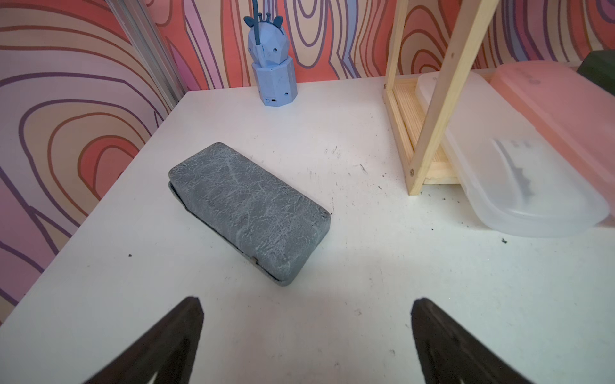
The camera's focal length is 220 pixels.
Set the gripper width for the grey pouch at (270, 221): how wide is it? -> 6.9 cm
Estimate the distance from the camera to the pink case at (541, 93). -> 22.4 cm
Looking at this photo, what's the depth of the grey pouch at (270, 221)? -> 17.5 cm
